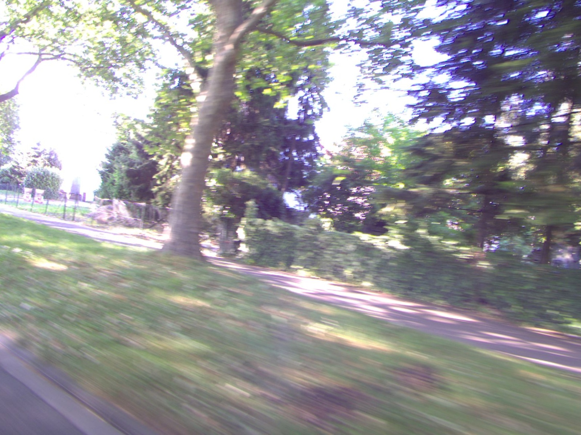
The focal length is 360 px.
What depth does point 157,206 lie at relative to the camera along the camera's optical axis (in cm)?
2234

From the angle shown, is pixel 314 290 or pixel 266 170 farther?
pixel 266 170

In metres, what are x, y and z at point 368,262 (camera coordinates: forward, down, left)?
(10.89, 1.33, -2.42)

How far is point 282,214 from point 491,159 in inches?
367

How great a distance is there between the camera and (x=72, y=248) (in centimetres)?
874

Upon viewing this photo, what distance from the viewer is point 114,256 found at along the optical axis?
7.81 m

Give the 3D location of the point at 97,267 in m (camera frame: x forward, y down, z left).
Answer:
(6.55, 0.87, 3.42)

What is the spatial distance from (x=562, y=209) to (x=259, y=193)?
32.0ft

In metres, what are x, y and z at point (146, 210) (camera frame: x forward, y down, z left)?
(25.76, -0.50, 10.05)

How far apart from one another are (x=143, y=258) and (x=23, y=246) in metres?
2.96

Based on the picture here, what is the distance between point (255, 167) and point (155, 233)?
6.28 m

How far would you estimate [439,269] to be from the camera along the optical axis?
9.68 metres

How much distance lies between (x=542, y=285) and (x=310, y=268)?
6.51 meters

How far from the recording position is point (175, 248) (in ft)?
25.2

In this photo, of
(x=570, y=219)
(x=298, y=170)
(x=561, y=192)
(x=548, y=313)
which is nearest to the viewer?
(x=570, y=219)

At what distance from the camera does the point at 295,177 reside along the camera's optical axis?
20.9 m

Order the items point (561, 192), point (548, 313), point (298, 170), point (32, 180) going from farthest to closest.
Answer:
point (32, 180), point (298, 170), point (548, 313), point (561, 192)

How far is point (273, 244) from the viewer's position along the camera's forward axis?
12.8 meters

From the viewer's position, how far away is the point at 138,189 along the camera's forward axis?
2476 centimetres

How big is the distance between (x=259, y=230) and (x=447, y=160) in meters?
6.78

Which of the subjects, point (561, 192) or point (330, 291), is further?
point (330, 291)

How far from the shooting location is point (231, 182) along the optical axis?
13538 mm

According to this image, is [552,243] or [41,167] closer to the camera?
[552,243]
